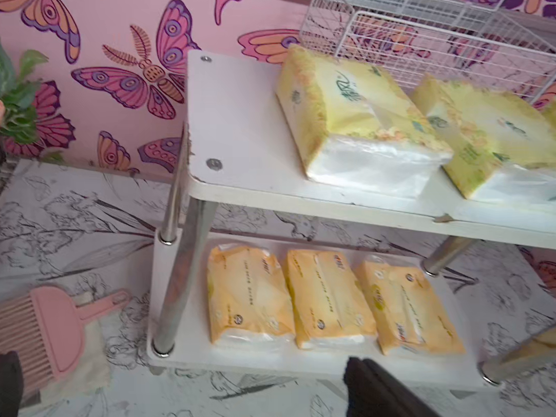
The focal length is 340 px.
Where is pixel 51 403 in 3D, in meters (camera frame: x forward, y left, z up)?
(0.381, 0.272, -0.224)

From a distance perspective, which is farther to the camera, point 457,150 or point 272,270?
point 272,270

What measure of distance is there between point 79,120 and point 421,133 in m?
0.566

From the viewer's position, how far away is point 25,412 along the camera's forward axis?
0.365m

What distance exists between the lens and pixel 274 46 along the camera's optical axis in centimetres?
57.2

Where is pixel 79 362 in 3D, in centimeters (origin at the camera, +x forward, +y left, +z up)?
(41.9, 25.8, -19.2)

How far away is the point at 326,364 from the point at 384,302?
0.122 meters

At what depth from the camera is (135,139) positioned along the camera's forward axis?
633 mm

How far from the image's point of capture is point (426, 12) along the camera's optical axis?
56.8 centimetres

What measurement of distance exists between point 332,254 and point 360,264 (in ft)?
0.171

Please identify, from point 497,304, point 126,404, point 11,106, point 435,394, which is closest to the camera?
point 11,106

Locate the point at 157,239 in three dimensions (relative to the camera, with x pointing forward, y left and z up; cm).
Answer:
(51.6, 18.8, -4.6)

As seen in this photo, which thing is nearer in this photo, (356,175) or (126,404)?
(356,175)

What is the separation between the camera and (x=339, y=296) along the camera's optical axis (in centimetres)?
52.0

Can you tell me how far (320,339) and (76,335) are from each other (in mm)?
324

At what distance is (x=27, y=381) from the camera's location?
37.4 centimetres

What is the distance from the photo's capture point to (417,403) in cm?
8.8

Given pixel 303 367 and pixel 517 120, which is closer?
pixel 517 120

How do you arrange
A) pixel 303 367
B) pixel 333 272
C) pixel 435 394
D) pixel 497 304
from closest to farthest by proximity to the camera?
1. pixel 303 367
2. pixel 333 272
3. pixel 435 394
4. pixel 497 304

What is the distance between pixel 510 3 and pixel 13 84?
2.413ft

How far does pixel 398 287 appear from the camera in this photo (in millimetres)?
585

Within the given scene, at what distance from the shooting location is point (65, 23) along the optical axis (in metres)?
0.451
